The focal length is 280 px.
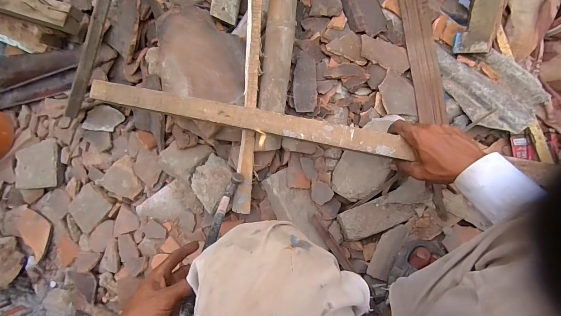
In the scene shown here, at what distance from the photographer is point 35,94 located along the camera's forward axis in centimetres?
85.4

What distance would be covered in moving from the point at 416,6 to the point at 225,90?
1.435ft

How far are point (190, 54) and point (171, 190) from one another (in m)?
0.335

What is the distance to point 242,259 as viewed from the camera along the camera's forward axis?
0.650ft

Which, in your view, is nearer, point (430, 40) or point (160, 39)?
point (430, 40)

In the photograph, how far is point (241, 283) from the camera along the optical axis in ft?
0.607

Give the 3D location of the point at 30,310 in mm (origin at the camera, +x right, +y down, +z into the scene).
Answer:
(-724, 441, 814)

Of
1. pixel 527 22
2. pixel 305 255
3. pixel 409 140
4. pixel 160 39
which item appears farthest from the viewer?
pixel 160 39

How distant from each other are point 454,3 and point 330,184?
463 millimetres

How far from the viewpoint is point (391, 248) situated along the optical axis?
572 mm

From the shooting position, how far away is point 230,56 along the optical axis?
62.5 centimetres

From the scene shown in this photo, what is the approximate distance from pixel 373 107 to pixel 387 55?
110 mm

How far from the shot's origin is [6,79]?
2.720 ft

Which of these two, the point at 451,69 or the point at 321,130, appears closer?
the point at 321,130

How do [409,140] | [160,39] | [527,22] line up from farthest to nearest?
[160,39]
[527,22]
[409,140]

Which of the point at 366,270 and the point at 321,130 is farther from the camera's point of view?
the point at 366,270

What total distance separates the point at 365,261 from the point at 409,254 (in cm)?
8.7

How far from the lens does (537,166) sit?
42.8 centimetres

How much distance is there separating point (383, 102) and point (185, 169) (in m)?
0.459

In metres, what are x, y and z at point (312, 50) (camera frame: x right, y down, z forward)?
(0.074, -0.244, 0.641)

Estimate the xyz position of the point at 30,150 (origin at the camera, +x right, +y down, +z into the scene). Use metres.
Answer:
(-0.708, -0.022, 0.796)

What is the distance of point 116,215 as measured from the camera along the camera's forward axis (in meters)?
0.757

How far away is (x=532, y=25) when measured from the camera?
516 mm
